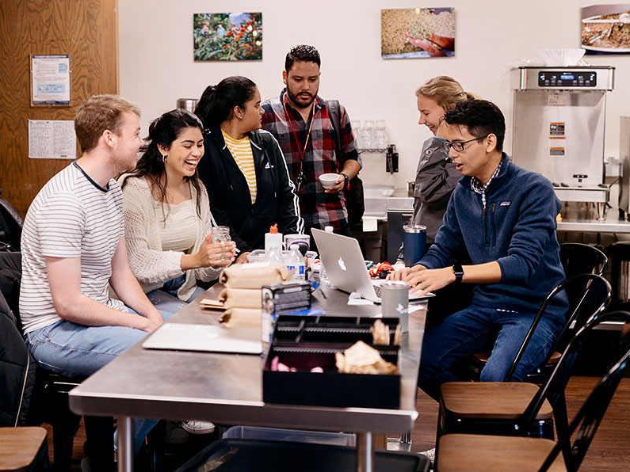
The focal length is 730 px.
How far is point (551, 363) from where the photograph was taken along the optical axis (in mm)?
2642

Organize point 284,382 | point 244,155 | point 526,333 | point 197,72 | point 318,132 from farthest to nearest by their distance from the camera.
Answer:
point 197,72, point 318,132, point 244,155, point 526,333, point 284,382

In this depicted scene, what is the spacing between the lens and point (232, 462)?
73.5 inches

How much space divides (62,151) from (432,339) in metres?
3.24

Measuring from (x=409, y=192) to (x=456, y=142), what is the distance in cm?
217

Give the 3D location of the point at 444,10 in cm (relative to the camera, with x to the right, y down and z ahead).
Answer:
(89, -156, 506)

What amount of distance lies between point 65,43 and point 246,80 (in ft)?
6.83

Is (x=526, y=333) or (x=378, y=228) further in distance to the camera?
(x=378, y=228)

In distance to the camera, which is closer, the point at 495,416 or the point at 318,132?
the point at 495,416

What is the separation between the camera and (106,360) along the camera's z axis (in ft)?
7.43

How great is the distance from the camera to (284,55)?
5.27 metres

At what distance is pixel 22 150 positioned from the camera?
5048 mm

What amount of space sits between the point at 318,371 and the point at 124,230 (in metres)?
1.61

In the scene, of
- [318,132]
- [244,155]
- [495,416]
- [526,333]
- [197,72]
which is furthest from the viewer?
[197,72]

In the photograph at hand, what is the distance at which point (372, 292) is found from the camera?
7.68ft

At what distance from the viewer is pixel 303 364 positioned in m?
1.54

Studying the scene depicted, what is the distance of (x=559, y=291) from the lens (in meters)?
2.53

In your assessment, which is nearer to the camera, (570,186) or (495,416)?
(495,416)

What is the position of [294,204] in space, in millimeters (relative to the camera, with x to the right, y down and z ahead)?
(-99, -150, 3522)

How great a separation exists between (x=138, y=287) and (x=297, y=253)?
0.61m

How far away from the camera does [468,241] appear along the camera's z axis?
289cm

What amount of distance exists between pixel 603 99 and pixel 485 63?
0.88m

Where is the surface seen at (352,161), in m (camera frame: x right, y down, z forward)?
(0.21, -0.42, 4.14)
